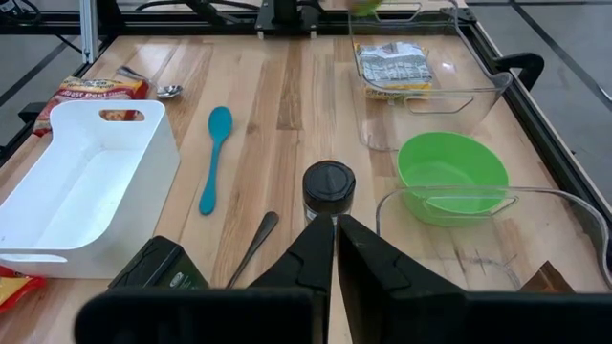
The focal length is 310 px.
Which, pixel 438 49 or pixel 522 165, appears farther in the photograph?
pixel 438 49

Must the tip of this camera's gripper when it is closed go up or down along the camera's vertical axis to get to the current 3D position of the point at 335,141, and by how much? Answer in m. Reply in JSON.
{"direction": "up", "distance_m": 0.064}

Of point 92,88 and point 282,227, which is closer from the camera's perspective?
point 282,227

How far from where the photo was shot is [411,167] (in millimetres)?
389

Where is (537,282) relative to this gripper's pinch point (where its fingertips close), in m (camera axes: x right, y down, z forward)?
(0.144, 0.054, 0.094)

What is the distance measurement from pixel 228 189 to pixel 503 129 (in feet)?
1.317

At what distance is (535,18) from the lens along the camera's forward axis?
8.856 ft

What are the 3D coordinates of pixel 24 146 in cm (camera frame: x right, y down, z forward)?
(-40.4, -3.9, 44.0)

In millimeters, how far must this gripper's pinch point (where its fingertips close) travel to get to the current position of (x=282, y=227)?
247

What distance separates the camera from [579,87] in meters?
2.039

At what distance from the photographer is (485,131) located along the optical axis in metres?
0.448

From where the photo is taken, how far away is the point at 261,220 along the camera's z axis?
356 millimetres

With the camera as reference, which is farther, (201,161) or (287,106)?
(287,106)

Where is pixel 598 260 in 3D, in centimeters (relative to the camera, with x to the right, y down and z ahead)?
(30.4, 9.0, 31.9)

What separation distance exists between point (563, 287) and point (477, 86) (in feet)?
1.390

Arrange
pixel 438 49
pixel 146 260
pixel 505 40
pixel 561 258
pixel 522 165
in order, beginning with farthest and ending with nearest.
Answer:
1. pixel 505 40
2. pixel 438 49
3. pixel 522 165
4. pixel 561 258
5. pixel 146 260

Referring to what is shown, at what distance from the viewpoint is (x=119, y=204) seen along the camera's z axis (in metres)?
0.272

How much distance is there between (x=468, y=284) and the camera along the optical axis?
0.305m

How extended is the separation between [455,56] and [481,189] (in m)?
0.345

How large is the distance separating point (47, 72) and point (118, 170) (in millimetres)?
2515

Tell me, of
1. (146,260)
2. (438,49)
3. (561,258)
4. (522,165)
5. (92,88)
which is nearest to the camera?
(146,260)

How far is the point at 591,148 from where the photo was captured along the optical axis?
5.499 ft

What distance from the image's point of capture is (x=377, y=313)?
63 mm

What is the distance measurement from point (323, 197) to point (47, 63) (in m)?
2.832

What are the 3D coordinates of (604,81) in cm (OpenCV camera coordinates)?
(202.3, -62.4, 207.4)

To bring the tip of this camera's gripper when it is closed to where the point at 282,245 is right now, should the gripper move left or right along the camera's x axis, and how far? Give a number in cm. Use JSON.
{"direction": "left", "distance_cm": 3.6}

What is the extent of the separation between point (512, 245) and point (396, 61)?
31.7cm
